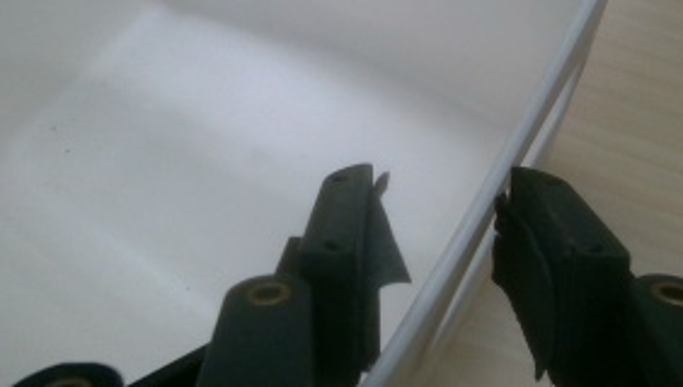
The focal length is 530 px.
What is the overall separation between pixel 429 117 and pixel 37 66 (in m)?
0.197

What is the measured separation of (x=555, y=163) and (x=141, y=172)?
0.650 ft

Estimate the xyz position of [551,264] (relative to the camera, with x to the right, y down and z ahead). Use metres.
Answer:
(0.031, 0.010, 0.075)

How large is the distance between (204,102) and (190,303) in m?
0.103

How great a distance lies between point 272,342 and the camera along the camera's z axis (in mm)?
63

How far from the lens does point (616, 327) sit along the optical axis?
7.1 centimetres

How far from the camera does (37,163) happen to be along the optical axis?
10.73 inches

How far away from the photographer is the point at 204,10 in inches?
11.69

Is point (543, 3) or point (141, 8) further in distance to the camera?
point (141, 8)

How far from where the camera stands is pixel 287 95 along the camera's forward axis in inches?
10.73

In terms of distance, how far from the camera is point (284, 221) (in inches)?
9.53

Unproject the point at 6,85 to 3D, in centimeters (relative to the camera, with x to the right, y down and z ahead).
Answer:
(-16.0, -5.2, 26.7)

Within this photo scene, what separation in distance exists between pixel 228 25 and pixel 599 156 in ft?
0.678

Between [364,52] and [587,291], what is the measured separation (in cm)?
21.4

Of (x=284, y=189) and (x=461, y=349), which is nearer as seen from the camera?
(x=461, y=349)

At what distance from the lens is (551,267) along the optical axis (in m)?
0.075

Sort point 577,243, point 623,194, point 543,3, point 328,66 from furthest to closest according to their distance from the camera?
1. point 328,66
2. point 623,194
3. point 543,3
4. point 577,243

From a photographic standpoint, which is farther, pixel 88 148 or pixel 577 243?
pixel 88 148

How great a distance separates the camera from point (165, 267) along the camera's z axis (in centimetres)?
24.2

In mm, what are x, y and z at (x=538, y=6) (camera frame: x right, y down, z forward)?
(81, -77, 206)

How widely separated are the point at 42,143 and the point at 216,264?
0.116m

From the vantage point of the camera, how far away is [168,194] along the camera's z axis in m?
0.257

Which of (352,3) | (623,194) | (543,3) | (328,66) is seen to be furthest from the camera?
(328,66)
